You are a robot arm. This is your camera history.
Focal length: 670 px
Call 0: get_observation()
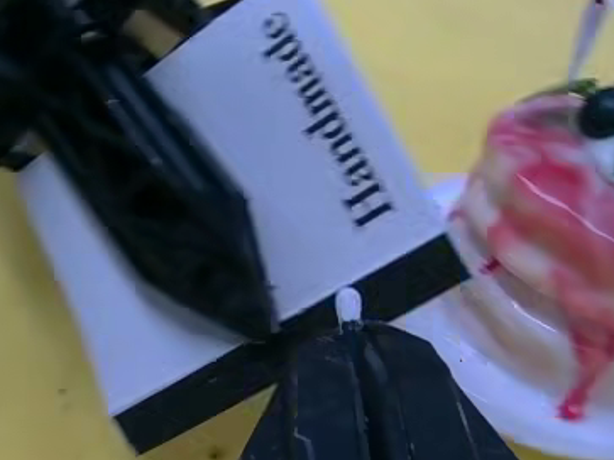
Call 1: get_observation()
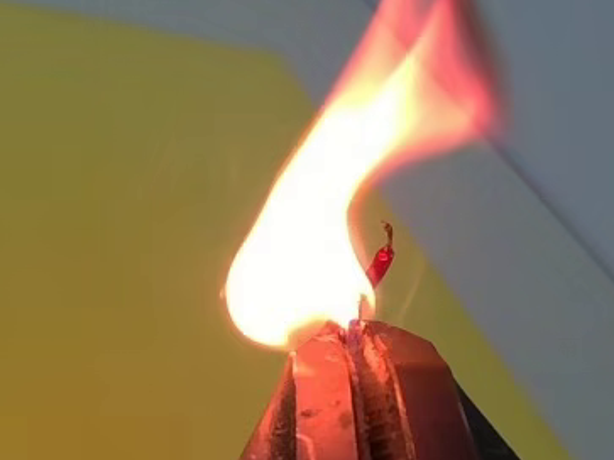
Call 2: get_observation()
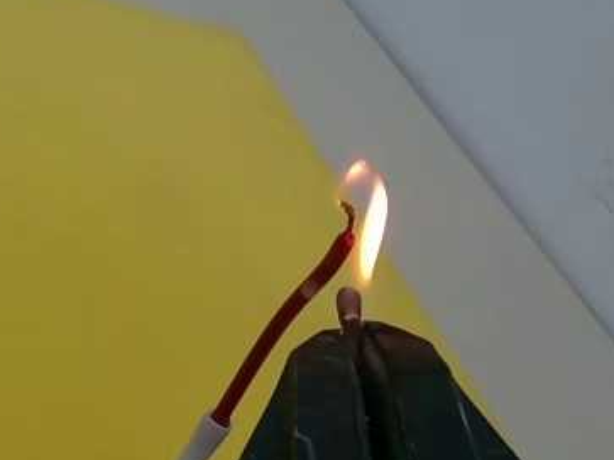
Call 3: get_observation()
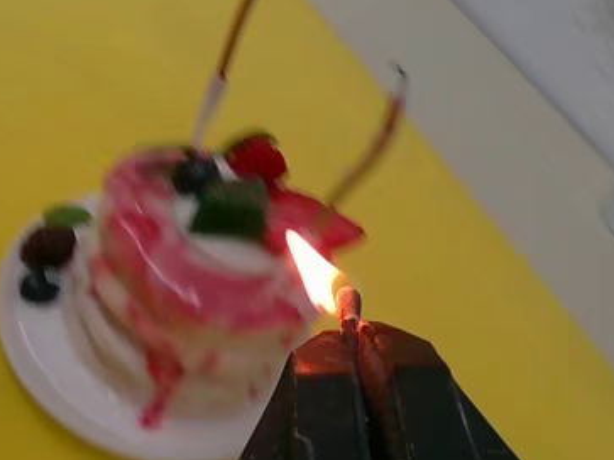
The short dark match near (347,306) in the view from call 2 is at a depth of 4.4 inches.
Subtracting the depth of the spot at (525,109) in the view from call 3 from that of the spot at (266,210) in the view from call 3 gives -17.1 inches.
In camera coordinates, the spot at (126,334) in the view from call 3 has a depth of 8.1 inches.
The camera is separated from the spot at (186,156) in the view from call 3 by 8.5 inches.
